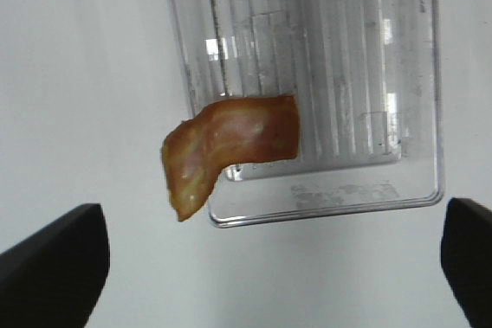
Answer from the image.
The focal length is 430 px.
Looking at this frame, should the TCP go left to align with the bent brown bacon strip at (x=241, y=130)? Yes.
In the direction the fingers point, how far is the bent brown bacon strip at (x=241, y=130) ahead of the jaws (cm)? 14.8 cm.
